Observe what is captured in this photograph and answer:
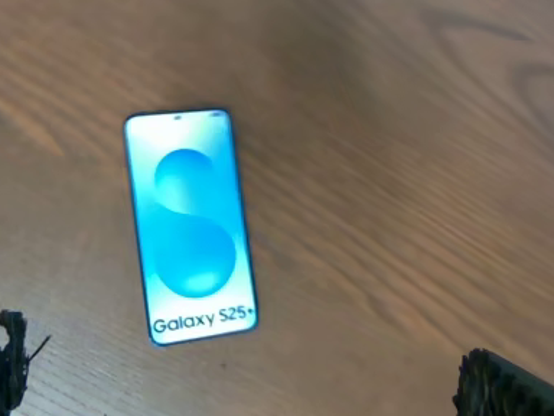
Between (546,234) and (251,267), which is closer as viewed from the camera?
(251,267)

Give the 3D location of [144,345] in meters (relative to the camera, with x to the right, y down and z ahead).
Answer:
(-0.088, 0.092, 0.305)

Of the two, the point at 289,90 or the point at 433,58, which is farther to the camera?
the point at 433,58

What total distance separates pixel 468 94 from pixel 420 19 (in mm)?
75

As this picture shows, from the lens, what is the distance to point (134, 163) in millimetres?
311

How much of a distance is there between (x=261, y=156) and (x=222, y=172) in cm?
3.5

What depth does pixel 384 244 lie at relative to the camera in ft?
1.208

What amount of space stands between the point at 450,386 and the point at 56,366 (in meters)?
0.287

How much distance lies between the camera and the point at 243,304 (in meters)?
0.320

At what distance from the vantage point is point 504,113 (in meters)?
0.419

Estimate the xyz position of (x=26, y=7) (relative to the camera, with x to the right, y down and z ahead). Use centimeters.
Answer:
(-17.3, -13.8, 30.9)

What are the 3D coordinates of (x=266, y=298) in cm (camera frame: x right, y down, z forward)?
(-0.8, 6.4, 33.4)

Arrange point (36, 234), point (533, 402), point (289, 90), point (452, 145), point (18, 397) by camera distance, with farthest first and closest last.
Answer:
1. point (452, 145)
2. point (289, 90)
3. point (36, 234)
4. point (18, 397)
5. point (533, 402)

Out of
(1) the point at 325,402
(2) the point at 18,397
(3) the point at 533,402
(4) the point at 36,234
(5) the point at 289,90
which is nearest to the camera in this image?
(3) the point at 533,402

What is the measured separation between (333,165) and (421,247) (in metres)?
0.095

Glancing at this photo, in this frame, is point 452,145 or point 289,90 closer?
point 289,90

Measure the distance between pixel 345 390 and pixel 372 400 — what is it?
0.023 metres

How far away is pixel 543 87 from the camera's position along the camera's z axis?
1.432ft

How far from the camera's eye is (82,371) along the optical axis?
0.291 metres

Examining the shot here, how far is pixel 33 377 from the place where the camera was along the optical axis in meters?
0.282

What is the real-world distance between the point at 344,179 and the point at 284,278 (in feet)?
0.291

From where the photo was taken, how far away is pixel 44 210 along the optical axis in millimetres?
296

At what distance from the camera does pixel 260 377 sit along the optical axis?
32.6 cm
